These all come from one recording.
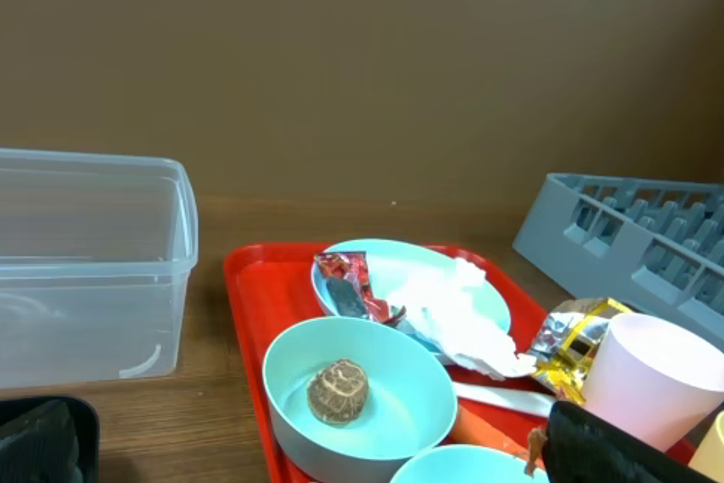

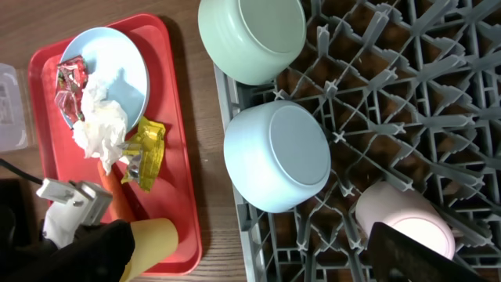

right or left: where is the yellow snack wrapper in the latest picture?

Left

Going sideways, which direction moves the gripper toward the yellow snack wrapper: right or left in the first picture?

Right

